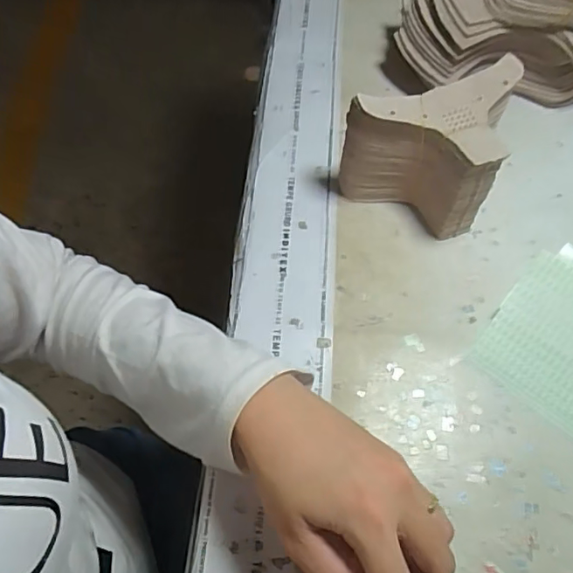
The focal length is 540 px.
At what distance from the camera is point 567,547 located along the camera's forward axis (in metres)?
0.295

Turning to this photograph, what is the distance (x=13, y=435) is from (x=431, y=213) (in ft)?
0.989

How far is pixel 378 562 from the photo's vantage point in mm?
224

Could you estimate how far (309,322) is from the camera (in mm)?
363

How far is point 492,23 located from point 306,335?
0.293m

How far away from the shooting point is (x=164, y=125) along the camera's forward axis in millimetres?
1621

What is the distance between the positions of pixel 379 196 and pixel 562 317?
0.160m

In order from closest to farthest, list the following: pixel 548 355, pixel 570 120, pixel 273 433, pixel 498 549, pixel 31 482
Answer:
1. pixel 31 482
2. pixel 273 433
3. pixel 498 549
4. pixel 548 355
5. pixel 570 120

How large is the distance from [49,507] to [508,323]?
0.937 feet

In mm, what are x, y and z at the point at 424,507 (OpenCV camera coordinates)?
(67, 107, 252)

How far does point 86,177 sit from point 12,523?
1.600m

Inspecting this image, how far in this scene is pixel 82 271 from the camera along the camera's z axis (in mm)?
368

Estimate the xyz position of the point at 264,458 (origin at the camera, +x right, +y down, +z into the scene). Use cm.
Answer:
(-1.0, 8.1, 25.2)

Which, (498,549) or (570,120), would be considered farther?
(570,120)

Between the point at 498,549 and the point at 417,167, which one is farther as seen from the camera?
the point at 417,167

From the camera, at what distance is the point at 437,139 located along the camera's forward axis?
362 mm

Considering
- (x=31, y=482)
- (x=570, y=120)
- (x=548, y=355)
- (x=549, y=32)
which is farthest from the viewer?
(x=570, y=120)

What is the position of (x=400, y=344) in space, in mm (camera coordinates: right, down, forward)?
(78, 40, 358)

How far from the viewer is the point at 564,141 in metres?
0.462

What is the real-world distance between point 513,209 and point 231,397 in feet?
0.926

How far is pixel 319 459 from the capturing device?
24.6 centimetres

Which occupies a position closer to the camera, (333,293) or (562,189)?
(333,293)

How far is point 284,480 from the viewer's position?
0.801 ft
